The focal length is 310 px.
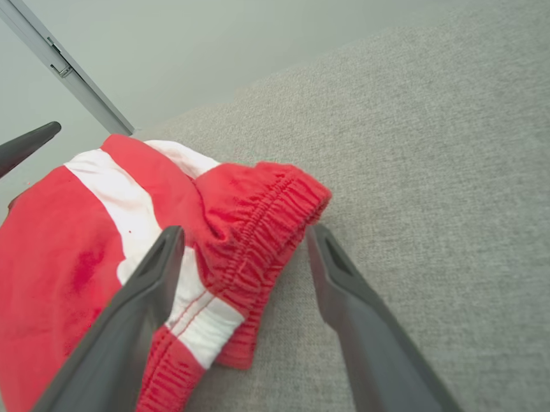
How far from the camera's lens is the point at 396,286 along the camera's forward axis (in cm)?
11.3

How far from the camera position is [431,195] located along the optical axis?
13.0 cm

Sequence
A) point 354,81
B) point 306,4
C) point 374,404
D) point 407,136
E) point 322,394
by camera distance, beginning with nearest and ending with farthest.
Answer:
point 374,404, point 322,394, point 407,136, point 354,81, point 306,4

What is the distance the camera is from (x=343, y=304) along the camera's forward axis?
77 millimetres

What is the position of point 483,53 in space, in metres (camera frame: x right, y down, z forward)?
(0.106, -0.078, 0.171)

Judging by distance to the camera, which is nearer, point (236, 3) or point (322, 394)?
point (322, 394)

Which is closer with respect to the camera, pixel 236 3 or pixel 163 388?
pixel 163 388

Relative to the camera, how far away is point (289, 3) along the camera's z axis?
1.588ft

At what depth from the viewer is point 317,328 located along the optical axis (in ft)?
0.374

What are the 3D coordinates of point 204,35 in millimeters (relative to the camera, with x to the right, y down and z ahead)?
(-120, -295, 533)

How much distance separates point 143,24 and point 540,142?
59.5 cm

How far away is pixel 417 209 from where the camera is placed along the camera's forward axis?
0.129 m

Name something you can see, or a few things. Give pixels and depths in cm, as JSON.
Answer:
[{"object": "garment", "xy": [81, 261], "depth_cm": 15.2}]

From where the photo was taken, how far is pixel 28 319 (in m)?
0.142

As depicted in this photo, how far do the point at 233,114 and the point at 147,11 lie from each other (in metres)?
0.402

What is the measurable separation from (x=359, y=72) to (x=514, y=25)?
8.0 cm

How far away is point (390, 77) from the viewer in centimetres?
19.2

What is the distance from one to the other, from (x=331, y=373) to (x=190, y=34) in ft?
1.900
